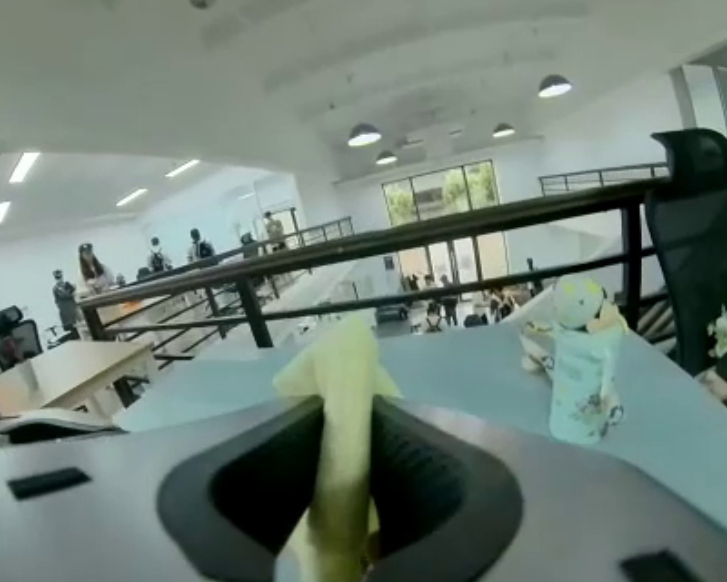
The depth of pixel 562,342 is 0.27 meters.
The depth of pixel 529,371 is 0.46 meters.
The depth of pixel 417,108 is 5.22 meters.
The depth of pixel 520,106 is 4.81 meters.
